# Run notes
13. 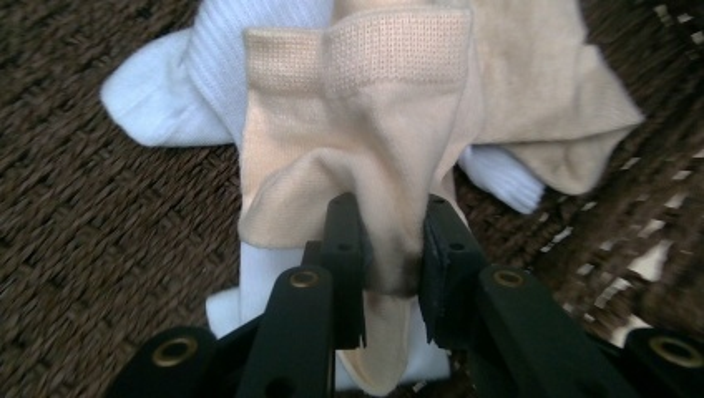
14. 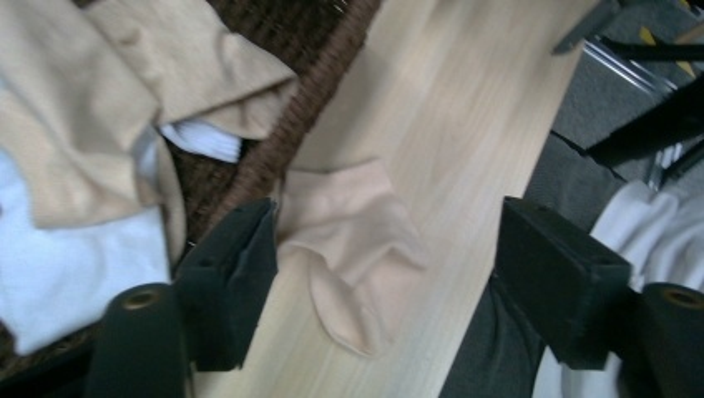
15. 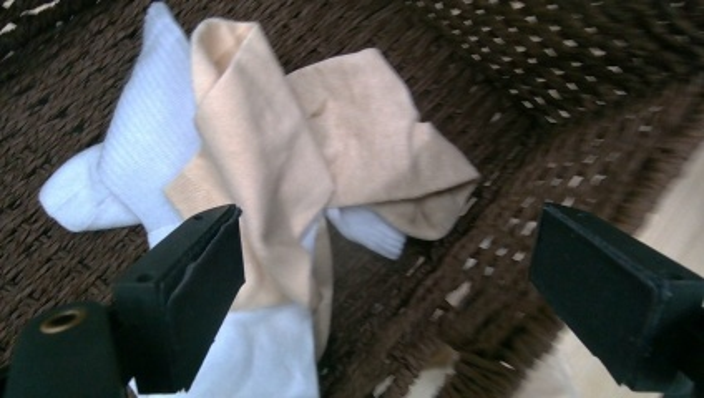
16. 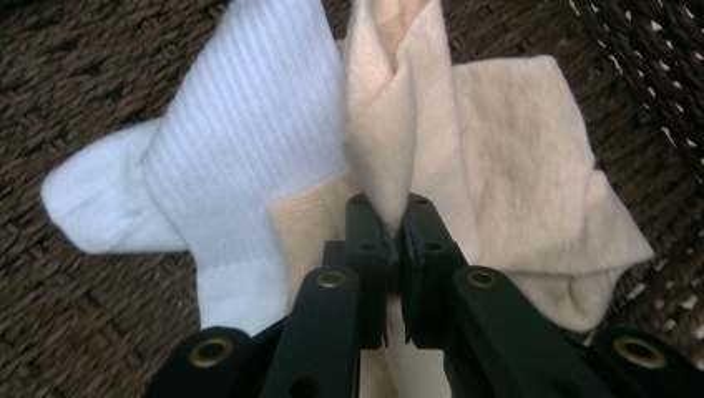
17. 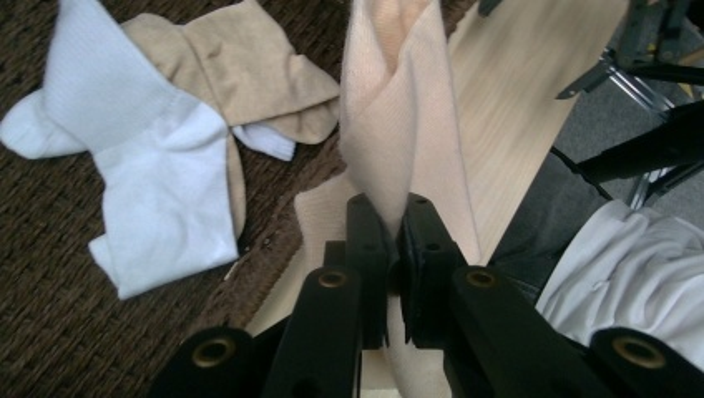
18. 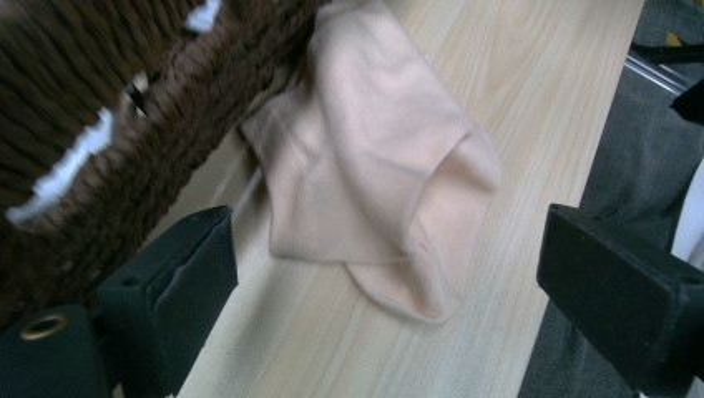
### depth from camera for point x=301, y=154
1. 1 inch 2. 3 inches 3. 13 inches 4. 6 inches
4

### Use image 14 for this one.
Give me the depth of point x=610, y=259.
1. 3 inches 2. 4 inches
1

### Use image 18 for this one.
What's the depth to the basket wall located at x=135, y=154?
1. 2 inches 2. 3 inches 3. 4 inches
3

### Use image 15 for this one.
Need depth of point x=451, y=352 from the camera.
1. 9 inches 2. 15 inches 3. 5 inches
3

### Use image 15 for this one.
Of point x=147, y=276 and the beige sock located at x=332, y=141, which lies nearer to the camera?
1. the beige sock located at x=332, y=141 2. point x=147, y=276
2

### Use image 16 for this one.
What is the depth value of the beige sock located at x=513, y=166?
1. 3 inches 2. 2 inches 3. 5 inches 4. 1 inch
3

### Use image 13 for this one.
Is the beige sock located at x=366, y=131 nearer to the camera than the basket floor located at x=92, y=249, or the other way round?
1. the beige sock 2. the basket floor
1

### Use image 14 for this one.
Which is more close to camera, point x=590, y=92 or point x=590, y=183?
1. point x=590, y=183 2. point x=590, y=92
1

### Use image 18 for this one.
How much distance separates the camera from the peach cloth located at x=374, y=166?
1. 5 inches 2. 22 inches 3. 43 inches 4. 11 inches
1

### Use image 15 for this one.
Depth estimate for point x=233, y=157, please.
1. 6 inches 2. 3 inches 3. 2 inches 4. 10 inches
1

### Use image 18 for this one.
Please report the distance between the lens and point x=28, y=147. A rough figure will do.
3 inches

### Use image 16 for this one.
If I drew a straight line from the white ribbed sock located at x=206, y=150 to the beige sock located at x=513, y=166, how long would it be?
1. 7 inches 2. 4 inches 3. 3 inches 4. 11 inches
2

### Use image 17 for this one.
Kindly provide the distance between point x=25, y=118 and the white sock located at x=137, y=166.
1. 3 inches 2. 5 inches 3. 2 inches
1

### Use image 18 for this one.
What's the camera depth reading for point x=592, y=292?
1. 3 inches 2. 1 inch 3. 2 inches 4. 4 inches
1

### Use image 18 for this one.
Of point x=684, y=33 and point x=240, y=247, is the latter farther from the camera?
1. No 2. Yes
1

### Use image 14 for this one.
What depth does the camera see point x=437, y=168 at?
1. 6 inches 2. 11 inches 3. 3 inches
2

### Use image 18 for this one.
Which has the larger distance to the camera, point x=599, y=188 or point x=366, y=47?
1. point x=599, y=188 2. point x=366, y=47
1

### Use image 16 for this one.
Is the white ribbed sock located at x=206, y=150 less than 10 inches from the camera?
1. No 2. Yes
2

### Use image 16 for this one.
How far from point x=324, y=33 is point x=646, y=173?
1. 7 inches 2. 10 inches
1

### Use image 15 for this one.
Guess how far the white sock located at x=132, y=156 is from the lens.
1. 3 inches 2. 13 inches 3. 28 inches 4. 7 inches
4

